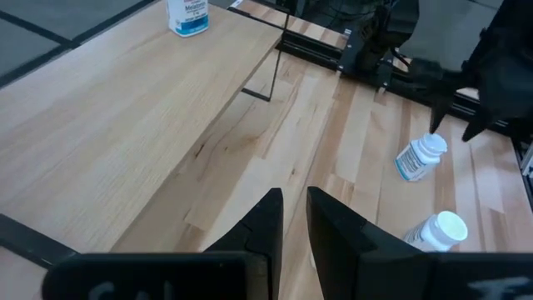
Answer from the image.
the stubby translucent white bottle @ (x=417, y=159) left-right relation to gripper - Right.
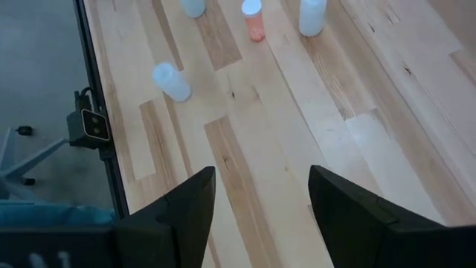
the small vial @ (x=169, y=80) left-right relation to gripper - Left.
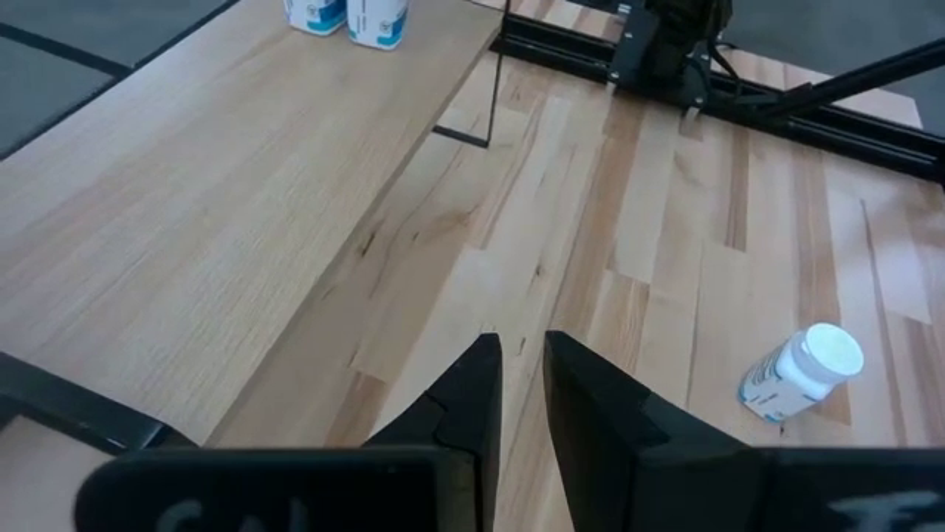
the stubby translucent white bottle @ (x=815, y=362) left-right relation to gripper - Right.
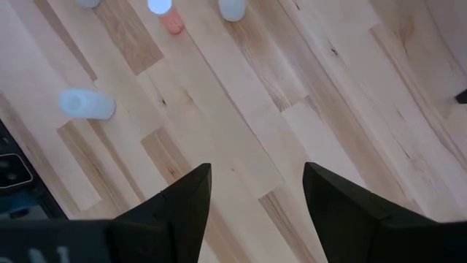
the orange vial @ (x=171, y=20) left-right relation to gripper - Left.
